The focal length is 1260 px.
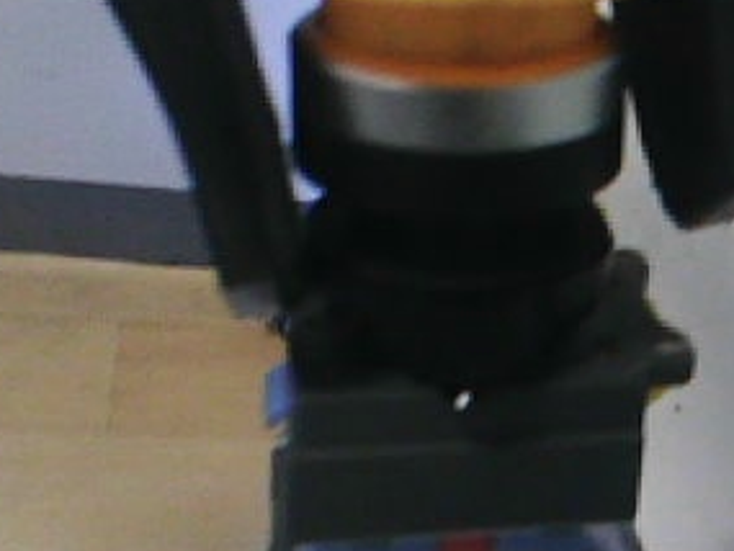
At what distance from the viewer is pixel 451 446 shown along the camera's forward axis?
0.113 m

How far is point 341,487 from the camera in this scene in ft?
0.372

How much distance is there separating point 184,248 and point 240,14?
1169 millimetres

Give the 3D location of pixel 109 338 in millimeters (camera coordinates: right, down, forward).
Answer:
(-242, 61, 1247)

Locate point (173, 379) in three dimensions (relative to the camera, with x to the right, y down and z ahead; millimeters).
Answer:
(-181, 100, 1231)

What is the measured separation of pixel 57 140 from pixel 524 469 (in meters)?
1.072

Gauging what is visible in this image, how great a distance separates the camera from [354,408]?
11.1cm

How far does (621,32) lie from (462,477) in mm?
46

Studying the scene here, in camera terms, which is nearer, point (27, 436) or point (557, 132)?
point (557, 132)

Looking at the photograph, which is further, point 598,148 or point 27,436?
point 27,436

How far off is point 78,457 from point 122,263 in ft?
0.680

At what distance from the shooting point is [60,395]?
3.979ft

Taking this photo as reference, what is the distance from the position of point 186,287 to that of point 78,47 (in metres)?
0.303

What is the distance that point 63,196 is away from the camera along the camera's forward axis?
120.7 cm

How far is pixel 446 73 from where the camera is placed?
100mm

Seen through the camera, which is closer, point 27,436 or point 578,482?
point 578,482

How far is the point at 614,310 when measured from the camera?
11.7 centimetres

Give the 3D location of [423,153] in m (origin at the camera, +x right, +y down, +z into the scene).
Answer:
(0.005, -0.010, 0.102)

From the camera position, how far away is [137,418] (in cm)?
120.7

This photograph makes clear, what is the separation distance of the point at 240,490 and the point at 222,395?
0.323ft

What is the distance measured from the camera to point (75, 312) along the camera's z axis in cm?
125.9
